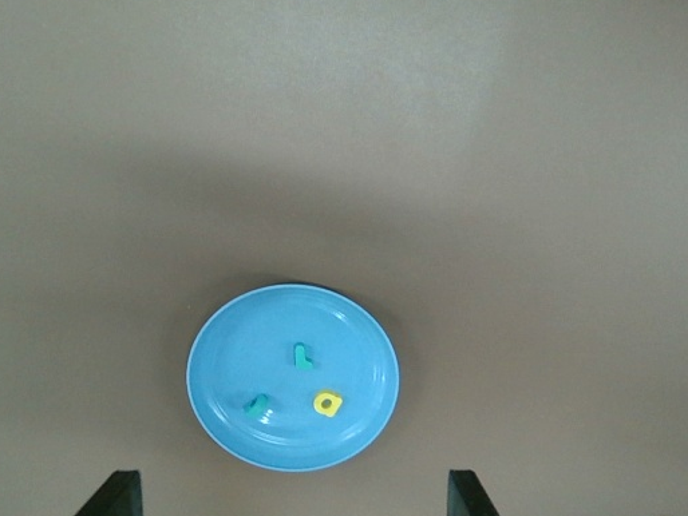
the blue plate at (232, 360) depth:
491 mm.
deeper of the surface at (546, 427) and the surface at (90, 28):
The surface at (546, 427).
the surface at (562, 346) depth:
507 mm.
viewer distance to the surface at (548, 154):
453 mm.
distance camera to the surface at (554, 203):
466 mm.
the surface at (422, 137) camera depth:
445 mm.
